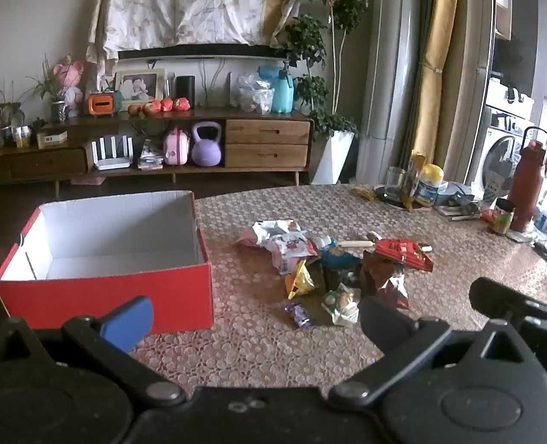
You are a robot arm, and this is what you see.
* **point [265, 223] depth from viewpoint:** 0.57 m
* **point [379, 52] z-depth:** 1.72 m
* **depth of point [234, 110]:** 1.87 m
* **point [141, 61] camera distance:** 1.77 m
